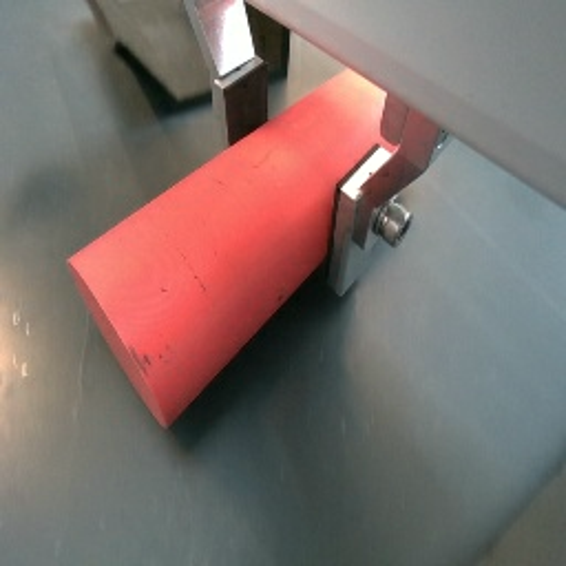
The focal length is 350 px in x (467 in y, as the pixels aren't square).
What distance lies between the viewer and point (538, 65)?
45 mm

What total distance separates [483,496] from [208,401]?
9.2cm

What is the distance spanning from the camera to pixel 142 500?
4.07 inches

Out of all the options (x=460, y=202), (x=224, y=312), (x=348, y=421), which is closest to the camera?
(x=224, y=312)

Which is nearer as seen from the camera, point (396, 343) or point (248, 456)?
point (248, 456)

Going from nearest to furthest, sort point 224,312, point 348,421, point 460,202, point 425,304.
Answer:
1. point 224,312
2. point 348,421
3. point 425,304
4. point 460,202

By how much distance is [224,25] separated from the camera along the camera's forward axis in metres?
0.121

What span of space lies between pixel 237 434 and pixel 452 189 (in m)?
0.148

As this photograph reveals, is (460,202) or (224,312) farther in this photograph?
(460,202)

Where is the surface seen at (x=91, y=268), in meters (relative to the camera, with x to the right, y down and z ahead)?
(-0.048, -0.003, 0.089)

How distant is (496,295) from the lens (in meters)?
0.149

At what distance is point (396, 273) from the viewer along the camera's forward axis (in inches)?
6.01

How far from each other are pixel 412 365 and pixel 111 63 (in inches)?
9.11

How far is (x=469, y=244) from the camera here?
16.4 cm

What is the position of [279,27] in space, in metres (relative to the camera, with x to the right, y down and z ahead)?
(0.002, -0.118, 0.211)

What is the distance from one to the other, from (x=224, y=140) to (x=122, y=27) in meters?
0.115

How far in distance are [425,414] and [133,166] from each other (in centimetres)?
16.0

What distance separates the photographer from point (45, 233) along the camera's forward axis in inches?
6.02

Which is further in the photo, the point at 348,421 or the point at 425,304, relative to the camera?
the point at 425,304

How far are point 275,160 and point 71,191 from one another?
0.113 meters

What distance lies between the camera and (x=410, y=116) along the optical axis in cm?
9.1

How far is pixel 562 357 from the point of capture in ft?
0.444

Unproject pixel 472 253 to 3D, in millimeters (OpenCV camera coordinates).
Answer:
(92, -10, 161)
